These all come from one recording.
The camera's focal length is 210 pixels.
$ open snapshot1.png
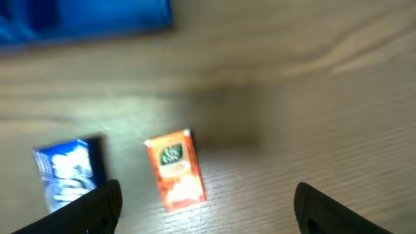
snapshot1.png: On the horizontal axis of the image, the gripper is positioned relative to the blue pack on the right.
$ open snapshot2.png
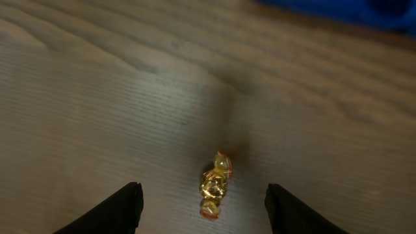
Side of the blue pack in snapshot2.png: right.
